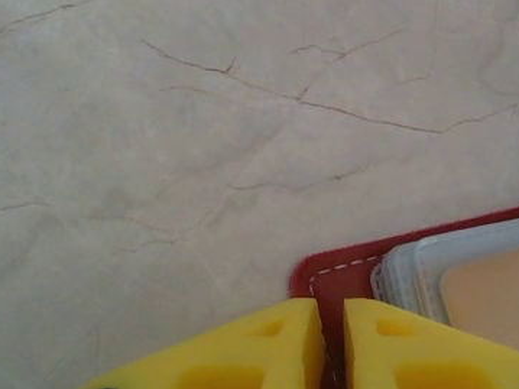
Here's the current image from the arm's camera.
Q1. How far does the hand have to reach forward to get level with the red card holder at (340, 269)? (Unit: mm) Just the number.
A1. 11

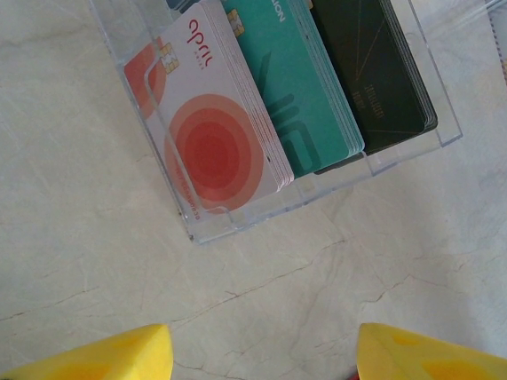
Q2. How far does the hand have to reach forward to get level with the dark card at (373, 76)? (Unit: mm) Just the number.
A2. 92

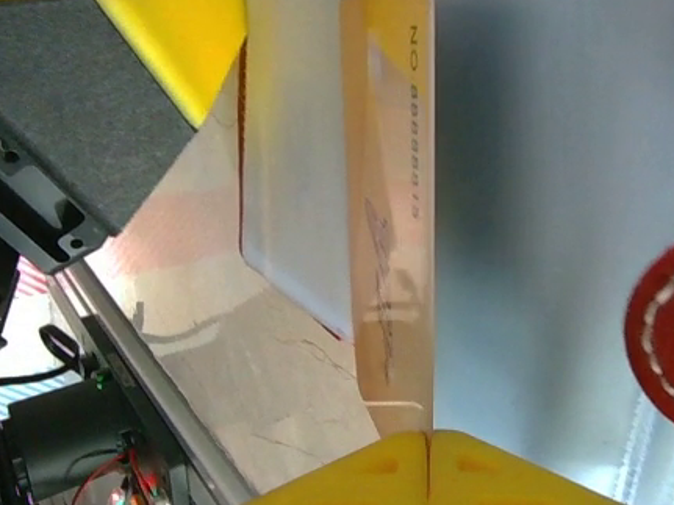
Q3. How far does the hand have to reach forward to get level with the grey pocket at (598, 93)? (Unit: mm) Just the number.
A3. 23

